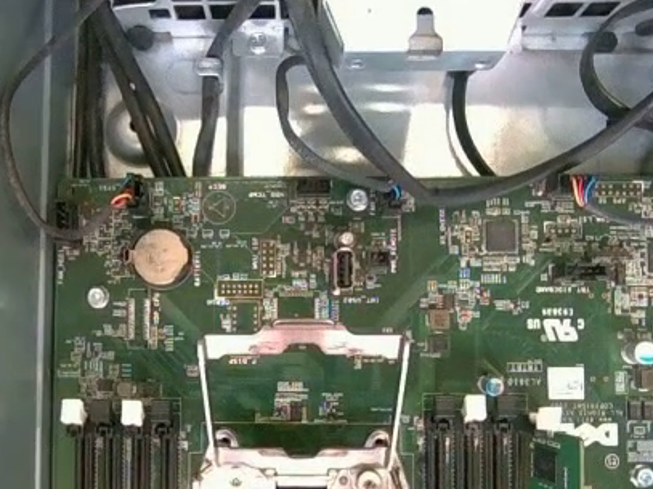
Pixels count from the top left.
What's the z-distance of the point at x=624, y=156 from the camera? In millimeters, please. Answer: The point at x=624, y=156 sits about 256 millimeters away.
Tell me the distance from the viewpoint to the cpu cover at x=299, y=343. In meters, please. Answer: 0.222 meters, roughly.
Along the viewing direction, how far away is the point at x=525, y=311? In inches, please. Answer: Around 9.2 inches.
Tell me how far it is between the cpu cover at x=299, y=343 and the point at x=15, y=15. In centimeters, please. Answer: Somewhere around 14.4 centimeters.
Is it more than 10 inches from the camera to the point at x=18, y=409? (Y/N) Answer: N
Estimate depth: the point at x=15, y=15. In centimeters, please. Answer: It's roughly 20.6 centimeters from the lens.
